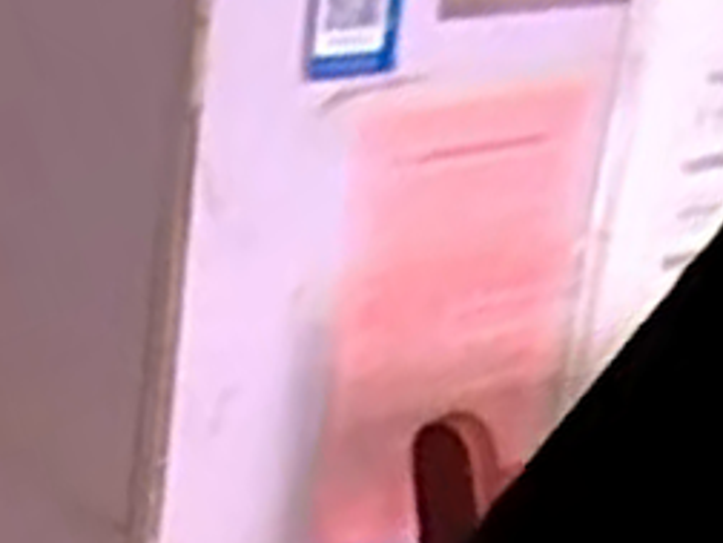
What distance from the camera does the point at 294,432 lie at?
1.139 meters

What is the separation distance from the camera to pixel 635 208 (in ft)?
4.357

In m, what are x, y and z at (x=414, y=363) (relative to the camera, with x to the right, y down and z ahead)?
(0.032, 0.057, 1.208)

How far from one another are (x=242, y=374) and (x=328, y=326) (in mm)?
74

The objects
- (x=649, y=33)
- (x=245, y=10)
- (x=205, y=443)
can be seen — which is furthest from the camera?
(x=649, y=33)

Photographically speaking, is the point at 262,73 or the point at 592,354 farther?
the point at 592,354

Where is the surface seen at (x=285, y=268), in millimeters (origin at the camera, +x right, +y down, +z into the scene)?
(-42, -2, 1075)

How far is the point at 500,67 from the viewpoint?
3.863 feet

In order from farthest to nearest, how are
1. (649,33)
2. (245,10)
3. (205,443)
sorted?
1. (649,33)
2. (205,443)
3. (245,10)

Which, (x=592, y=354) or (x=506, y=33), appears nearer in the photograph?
(x=506, y=33)

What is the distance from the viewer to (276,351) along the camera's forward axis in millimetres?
1096

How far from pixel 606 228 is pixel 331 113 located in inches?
12.07

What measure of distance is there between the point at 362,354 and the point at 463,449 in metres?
0.144

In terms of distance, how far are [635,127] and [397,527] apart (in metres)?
0.302

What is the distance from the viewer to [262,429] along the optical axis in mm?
1114

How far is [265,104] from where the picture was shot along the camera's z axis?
1012 mm

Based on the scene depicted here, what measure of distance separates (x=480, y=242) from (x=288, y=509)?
0.676 feet

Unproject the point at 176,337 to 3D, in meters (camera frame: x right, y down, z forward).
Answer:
(-0.099, 0.035, 1.030)

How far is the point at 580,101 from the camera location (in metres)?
1.251

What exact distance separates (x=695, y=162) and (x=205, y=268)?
0.463 meters

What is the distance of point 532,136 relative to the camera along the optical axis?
1.222 m

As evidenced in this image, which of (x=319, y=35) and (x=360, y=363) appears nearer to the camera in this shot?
(x=319, y=35)

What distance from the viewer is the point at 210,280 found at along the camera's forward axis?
1.021 metres
